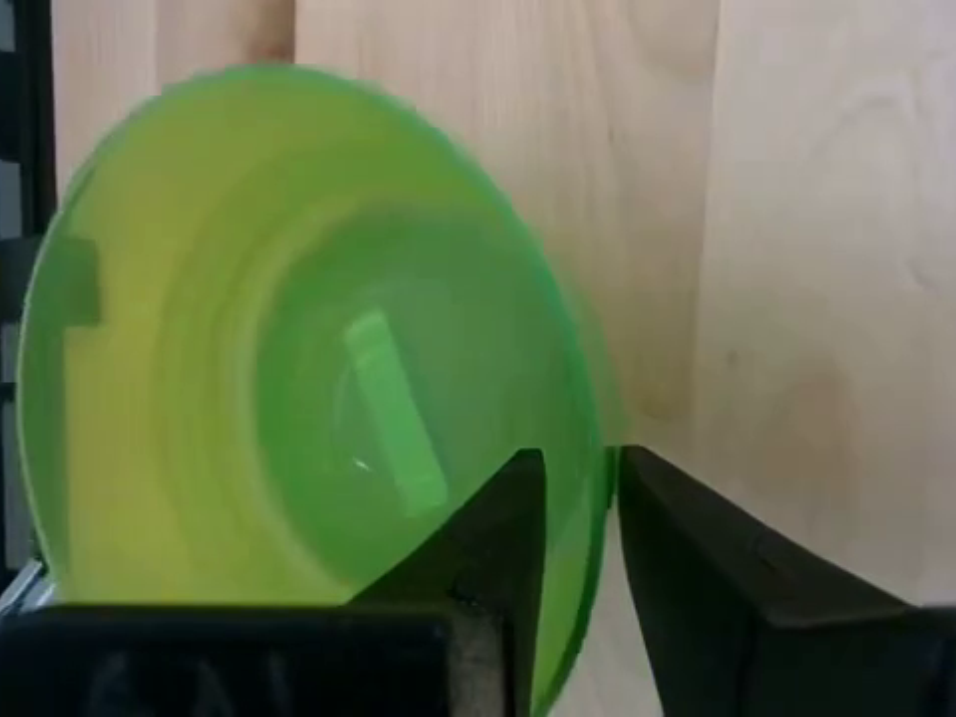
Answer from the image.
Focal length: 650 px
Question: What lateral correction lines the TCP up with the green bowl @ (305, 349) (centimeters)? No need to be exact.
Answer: 6 cm left.

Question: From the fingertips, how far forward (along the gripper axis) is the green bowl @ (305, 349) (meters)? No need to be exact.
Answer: 0.04 m.

